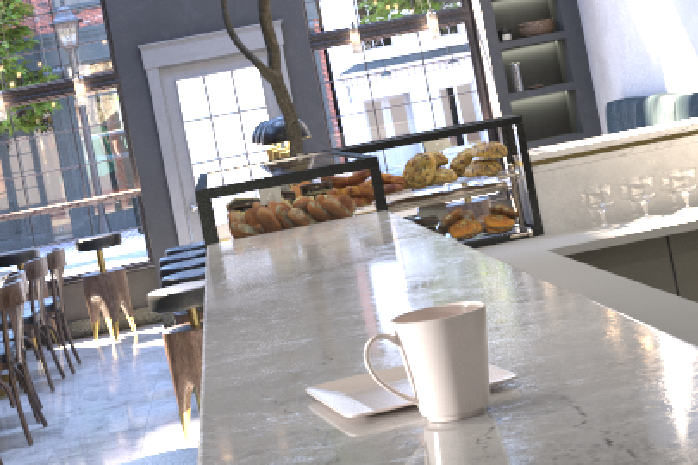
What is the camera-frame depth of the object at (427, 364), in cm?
150.0
